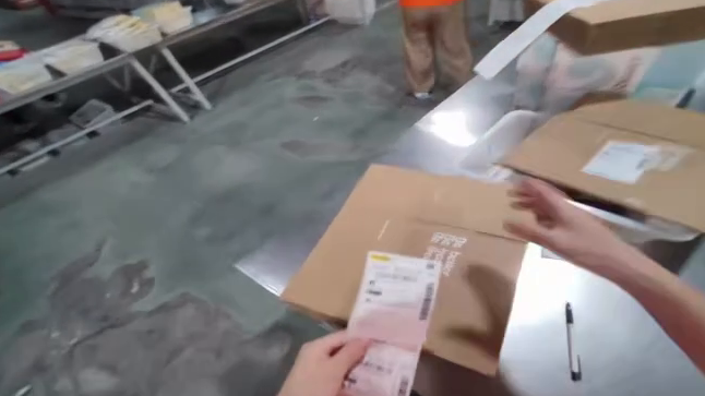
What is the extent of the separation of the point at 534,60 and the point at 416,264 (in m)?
0.763

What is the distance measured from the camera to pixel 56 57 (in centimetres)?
187.5

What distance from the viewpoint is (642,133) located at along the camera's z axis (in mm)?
654

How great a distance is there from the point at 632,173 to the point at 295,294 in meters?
0.601

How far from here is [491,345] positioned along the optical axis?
0.436 meters

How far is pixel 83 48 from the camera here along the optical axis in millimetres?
1938

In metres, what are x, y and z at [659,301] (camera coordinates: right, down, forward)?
(0.250, 0.112, 0.290)

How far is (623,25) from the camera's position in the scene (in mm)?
601

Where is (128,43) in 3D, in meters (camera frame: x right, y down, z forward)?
(-1.374, -1.260, 2.064)

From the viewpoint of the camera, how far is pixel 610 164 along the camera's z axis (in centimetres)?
59.3

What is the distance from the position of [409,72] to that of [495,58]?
160.8cm

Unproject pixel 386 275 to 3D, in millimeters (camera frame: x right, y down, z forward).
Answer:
(35, 108, 367)

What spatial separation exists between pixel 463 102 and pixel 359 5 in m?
3.015

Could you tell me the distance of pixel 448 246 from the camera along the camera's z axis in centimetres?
54.0

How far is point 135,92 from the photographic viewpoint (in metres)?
3.235

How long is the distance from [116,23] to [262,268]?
2205 millimetres

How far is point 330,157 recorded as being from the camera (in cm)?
201.3

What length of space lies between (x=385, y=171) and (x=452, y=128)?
553 mm
